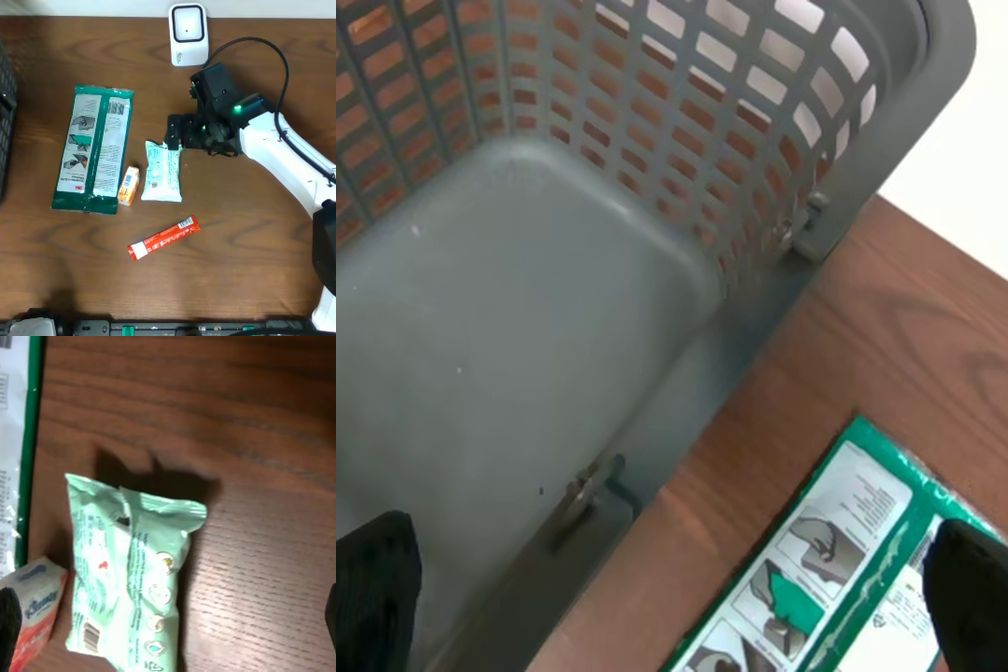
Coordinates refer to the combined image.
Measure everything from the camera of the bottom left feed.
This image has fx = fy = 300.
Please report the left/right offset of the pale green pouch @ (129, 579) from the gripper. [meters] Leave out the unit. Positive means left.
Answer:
0.021
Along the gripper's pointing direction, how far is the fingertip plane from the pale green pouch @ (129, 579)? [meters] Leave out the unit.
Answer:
0.060
